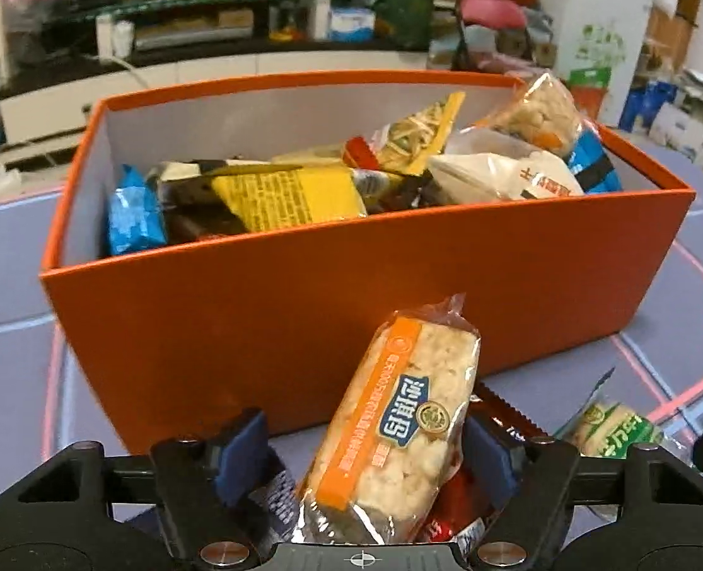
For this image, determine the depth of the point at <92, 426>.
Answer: 17.9 cm
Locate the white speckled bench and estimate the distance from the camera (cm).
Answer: not in view
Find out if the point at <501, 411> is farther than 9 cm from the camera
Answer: yes
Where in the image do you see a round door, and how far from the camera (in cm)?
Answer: not in the image
